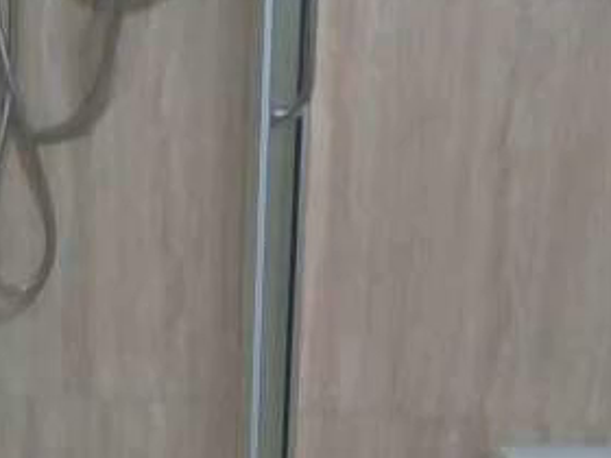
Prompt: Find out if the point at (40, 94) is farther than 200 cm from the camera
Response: no

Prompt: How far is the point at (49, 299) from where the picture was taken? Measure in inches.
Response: 51.4

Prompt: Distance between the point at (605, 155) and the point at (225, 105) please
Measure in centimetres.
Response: 70.9

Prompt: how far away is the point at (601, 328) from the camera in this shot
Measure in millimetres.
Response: 1374

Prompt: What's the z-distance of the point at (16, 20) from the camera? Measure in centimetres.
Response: 125.8

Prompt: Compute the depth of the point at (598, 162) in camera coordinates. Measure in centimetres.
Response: 134.0

